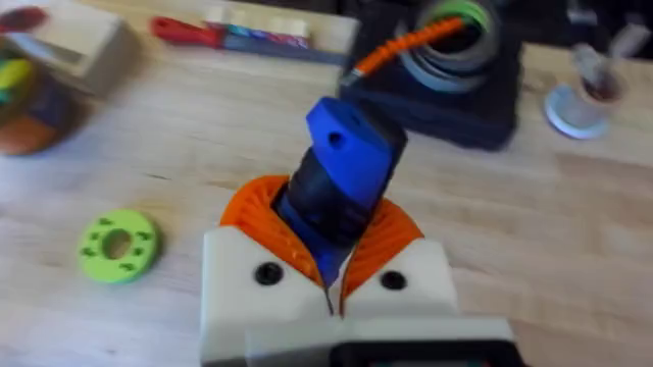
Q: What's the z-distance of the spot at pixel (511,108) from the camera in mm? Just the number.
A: 481
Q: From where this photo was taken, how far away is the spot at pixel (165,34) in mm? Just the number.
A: 556
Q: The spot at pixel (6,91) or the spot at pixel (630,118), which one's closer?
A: spot at pixel (6,91)
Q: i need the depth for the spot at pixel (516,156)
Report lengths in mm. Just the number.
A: 527
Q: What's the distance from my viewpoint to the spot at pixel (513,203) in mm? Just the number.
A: 500
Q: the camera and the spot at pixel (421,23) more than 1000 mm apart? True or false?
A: false
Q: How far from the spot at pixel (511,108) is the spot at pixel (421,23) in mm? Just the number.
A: 161
